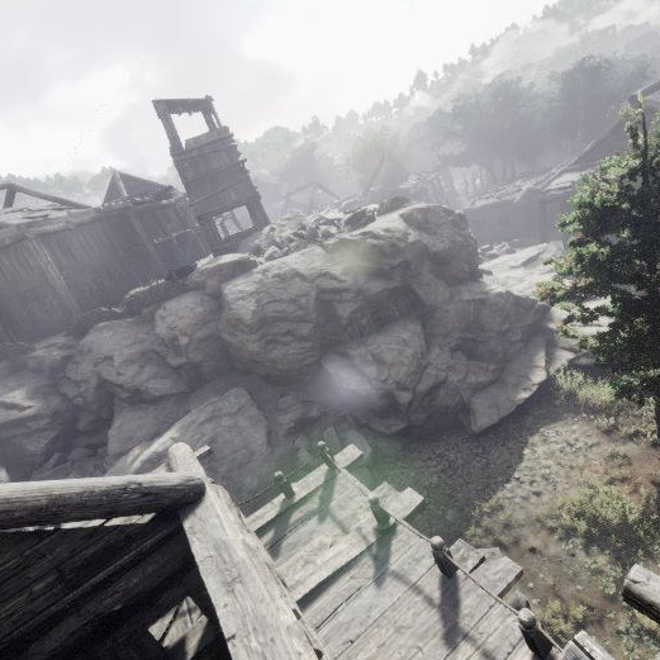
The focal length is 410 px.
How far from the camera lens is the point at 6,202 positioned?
2592cm

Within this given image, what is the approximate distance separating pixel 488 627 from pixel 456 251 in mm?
13187

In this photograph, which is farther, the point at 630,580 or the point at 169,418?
the point at 169,418

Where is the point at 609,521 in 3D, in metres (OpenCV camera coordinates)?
(5.97, 4.05, 8.54)

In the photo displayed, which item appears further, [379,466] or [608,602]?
[379,466]

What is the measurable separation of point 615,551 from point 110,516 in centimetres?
947

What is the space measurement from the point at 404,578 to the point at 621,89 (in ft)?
145

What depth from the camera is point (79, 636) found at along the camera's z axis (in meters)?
4.79

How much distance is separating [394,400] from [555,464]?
4.77 meters

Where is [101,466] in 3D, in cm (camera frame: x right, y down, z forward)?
(-898, 536, 1674)

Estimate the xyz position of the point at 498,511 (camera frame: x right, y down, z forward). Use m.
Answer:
(4.21, 4.48, 10.11)

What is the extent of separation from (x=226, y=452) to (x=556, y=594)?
30.7 feet

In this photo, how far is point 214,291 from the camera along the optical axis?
16.6m

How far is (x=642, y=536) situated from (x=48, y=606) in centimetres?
1029

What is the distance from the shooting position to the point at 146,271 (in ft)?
91.1

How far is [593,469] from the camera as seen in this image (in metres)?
10.3

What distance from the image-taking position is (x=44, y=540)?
176 inches

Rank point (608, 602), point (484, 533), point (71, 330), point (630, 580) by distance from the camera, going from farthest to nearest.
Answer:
point (71, 330) → point (484, 533) → point (608, 602) → point (630, 580)

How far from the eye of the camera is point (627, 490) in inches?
372

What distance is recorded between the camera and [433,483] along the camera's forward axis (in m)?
11.6

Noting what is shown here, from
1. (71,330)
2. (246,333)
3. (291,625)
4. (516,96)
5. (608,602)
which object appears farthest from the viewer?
(516,96)

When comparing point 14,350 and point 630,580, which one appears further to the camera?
point 14,350

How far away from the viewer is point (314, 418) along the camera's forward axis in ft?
46.7
